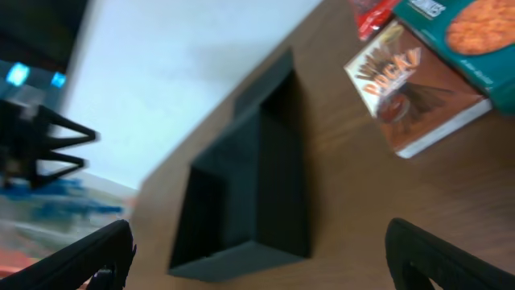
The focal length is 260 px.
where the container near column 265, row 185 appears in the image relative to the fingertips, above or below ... above
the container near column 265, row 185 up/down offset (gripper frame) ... down 8.9 cm
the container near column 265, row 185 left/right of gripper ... right
